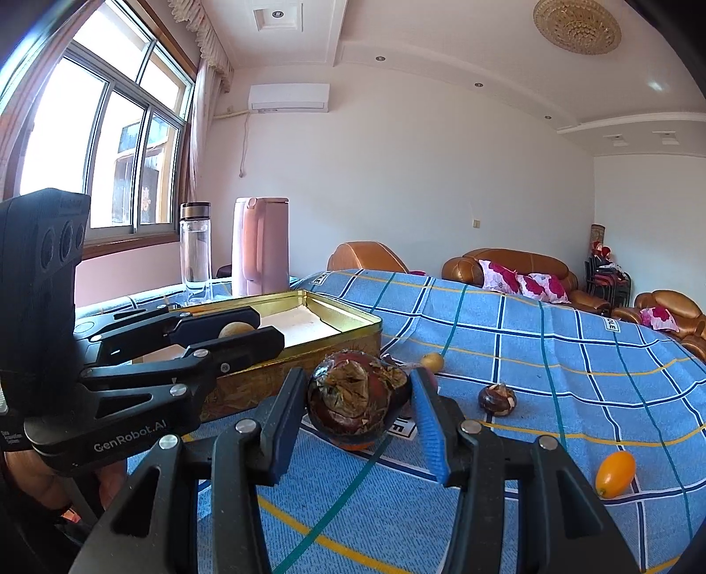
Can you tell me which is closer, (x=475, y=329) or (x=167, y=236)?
(x=475, y=329)

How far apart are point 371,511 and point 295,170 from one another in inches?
106.28

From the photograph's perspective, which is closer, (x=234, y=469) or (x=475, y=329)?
(x=234, y=469)

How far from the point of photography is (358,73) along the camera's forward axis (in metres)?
2.09

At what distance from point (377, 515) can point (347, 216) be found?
2621 millimetres

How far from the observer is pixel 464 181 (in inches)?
102.29

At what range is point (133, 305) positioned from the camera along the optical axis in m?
0.41

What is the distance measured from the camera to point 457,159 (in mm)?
2520

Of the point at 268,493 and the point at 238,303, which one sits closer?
the point at 268,493

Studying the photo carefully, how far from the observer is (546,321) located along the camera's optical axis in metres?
0.38

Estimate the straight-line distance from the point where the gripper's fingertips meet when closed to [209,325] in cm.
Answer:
9.3

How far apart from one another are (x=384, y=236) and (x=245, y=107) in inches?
78.80

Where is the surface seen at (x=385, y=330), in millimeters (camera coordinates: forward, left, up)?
(434, -47, -43)

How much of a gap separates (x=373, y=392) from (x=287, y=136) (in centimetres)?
279.1

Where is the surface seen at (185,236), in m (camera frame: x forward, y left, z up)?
(0.431, 0.326, 0.128)

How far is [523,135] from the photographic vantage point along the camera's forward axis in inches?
98.76

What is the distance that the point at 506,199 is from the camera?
2711mm

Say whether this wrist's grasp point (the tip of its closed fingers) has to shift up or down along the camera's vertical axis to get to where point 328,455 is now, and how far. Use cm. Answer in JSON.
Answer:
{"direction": "down", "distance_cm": 7.5}

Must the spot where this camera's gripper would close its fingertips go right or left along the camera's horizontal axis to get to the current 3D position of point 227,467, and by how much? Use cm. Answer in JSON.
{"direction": "left", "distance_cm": 3.5}

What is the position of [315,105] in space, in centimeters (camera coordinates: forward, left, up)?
(208.1, 39.6, 191.1)

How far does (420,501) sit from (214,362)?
0.15 m

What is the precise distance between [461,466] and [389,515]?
0.345 ft

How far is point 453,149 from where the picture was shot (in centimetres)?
248.3

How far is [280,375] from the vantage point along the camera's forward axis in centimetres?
23.9

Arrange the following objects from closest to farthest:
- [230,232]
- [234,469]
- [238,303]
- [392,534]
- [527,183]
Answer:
[234,469], [392,534], [238,303], [230,232], [527,183]

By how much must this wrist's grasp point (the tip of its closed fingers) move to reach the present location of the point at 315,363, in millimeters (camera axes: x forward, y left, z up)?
(135, 42, -23)

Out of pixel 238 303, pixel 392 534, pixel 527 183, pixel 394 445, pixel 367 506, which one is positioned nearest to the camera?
pixel 392 534
